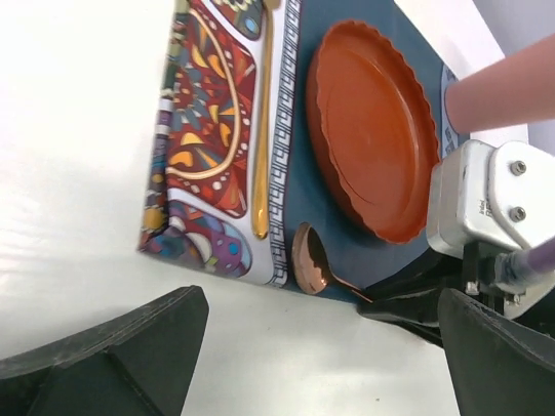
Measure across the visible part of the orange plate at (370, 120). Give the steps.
Actual size ≈ 17.5 cm
Edge pixels: (340, 22), (406, 242)
Size in the image = sqrt((406 - 340)^2 + (242 - 22)^2) = 230 px
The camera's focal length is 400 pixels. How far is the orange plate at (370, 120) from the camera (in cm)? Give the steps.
Depth = focal length * actual size / size in the image = 400 * 17.5 / 230 = 30.4 cm
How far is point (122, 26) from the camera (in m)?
0.183
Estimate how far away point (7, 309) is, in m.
0.141
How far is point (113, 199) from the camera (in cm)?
17.2
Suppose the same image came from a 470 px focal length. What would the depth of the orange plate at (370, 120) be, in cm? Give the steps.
Depth = focal length * actual size / size in the image = 470 * 17.5 / 230 = 35.8 cm
